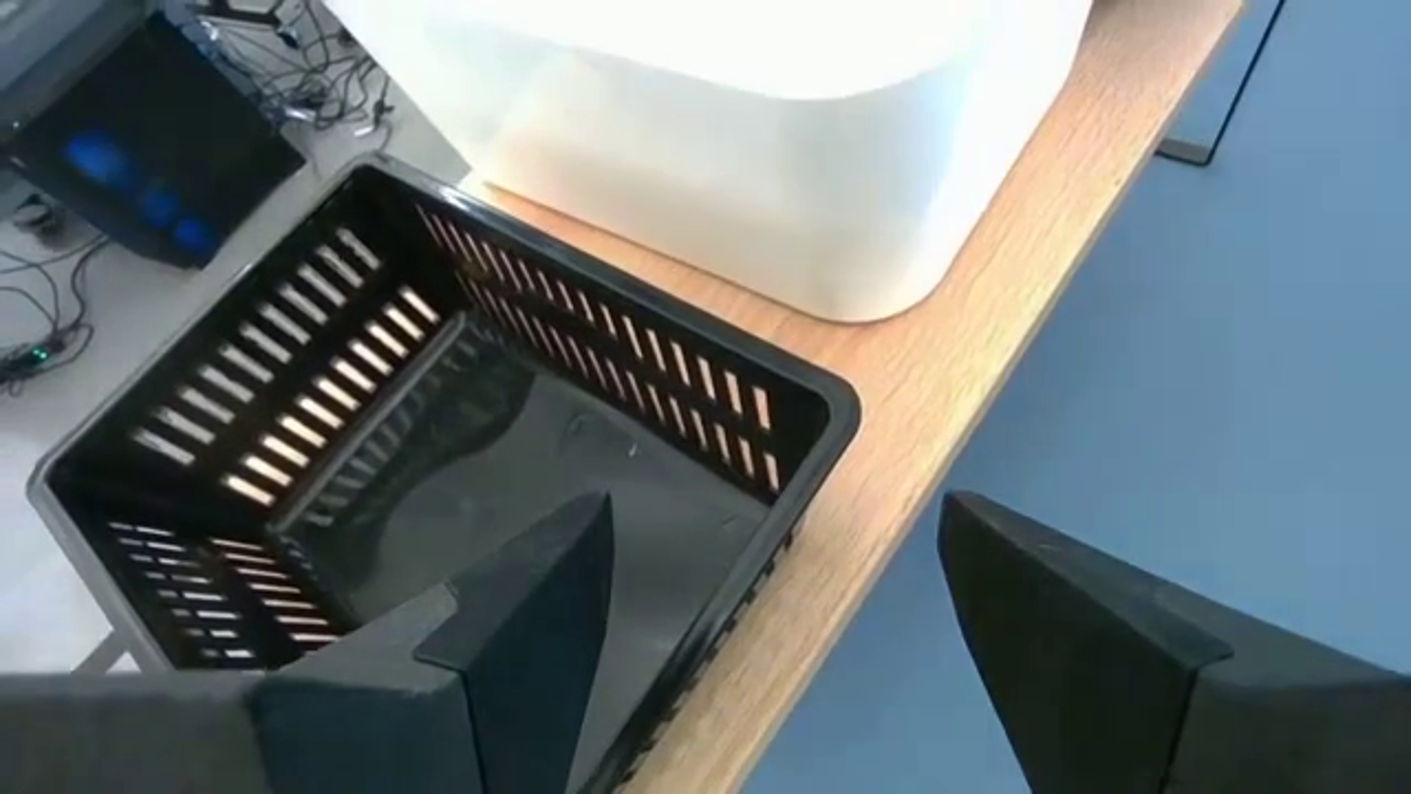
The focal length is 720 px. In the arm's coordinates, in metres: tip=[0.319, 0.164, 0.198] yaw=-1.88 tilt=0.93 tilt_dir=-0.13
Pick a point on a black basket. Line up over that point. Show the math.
Black basket: at (442, 442)
Spot straight below the gripper: (778, 531)
Gap right in the picture ~ -0.101 m
Gap up in the picture ~ 0.055 m
Picture right, in the arm's axes = (cos(yaw), sin(yaw)) = (cos(-1.88), sin(-1.88)) = (-0.304, -0.953)
Picture up, in the arm's axes = (-sin(yaw), cos(yaw)) = (0.953, -0.304)
Move = gap right * picture right + gap up * picture up = -0.101 * (-0.304, -0.953) + 0.055 * (0.953, -0.304) = (0.083, 0.080) m
New position = tip + move = (0.319, 0.164) + (0.083, 0.080) = (0.402, 0.244) m
Distance to move = sqrt(0.083**2 + 0.080**2) = 0.115 m
Already lined up (within 0.02 m)? 0.115 >= 0.02, so no
